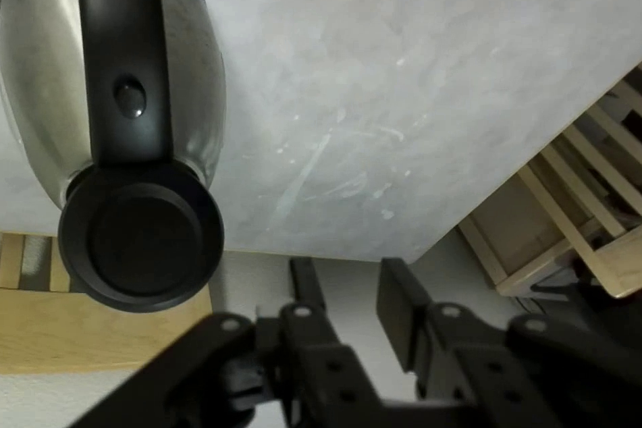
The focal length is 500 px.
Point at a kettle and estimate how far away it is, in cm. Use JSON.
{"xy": [113, 75], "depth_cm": 22.3}
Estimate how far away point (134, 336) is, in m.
0.695
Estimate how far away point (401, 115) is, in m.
0.619
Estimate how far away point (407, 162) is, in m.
0.700
